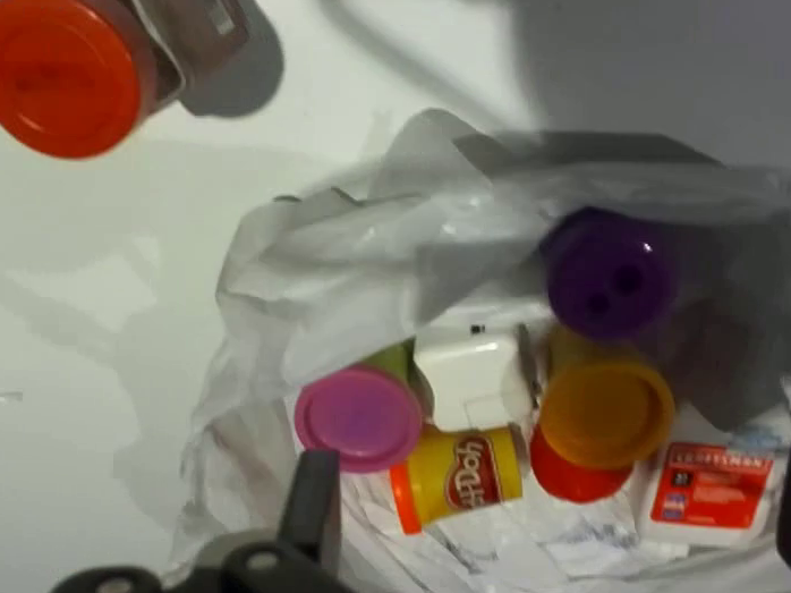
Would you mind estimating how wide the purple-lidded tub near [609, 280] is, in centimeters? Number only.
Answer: 4
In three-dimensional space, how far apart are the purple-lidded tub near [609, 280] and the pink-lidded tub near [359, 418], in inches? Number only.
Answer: 4
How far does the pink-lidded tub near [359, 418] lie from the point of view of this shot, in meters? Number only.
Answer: 0.33
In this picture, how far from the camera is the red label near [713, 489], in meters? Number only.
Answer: 0.36
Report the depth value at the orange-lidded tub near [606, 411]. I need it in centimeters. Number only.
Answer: 32
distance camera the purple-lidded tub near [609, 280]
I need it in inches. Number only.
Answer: 11
